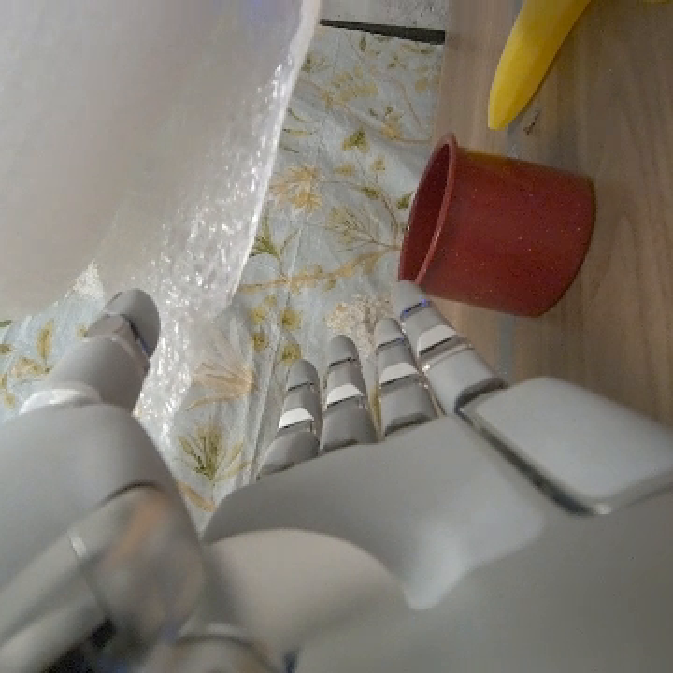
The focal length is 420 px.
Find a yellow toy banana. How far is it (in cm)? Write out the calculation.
Position in the image: (535, 58)
Opposite edges: (505, 43), (549, 69)
Size in the image = sqrt((549 - 505)^2 + (69 - 43)^2) = 51 px
Actual size ≈ 3.5 cm
Depth = focal length * actual size / size in the image = 420 * 3.5 / 51 = 28.8 cm
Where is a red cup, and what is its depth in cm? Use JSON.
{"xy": [501, 230], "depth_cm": 21.6}
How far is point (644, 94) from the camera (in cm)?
19.9
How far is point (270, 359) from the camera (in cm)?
53.1
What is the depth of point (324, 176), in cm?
66.0
